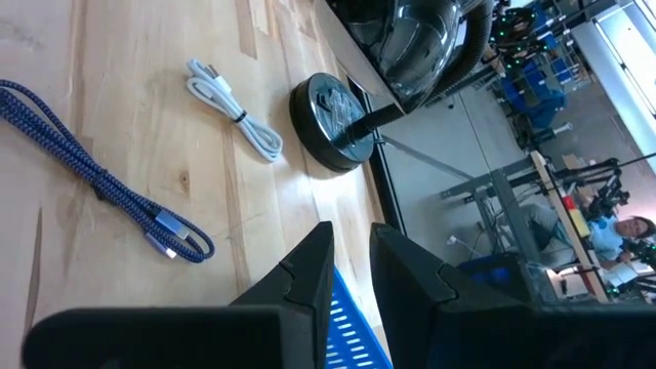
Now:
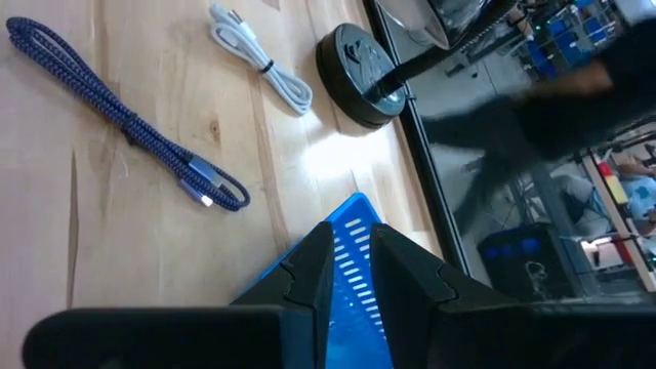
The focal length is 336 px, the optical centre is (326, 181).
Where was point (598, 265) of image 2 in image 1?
[565, 294]
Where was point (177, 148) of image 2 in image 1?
[145, 201]
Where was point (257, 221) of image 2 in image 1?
[221, 270]
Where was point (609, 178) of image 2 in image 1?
[573, 212]
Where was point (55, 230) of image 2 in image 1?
[15, 288]
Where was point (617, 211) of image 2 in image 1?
[580, 243]
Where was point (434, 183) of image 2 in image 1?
[397, 221]
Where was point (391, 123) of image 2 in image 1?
[359, 165]
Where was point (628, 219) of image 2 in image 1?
[590, 251]
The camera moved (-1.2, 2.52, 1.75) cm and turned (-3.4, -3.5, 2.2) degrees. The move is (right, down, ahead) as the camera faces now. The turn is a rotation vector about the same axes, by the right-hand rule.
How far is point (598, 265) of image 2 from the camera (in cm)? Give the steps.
In image 1: (565, 294)
Lens distortion: small
With the camera's turn undone = (565, 294) rotated by (3.4, 3.5, -2.2) degrees = (597, 267)
Disparity in y = 267 − 265 = 2 px, too small to triangulate
Depth by eye ≈ 234.8 cm
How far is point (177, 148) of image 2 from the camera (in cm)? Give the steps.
In image 1: (145, 201)
Lens distortion: small
With the camera's turn undone = (145, 201) rotated by (3.4, 3.5, -2.2) degrees = (172, 187)
Disparity in y = 187 − 148 = 39 px
Pixels from centre = 187 − 181 = 6 px
Depth = (focal length × move down − pixels from centre × move ahead) / disparity = (336 × 2.52 − 6 × 1.75) / 39 = (846.72 − 10.5) / 39 = 836.22 / 39 = 21.4 cm
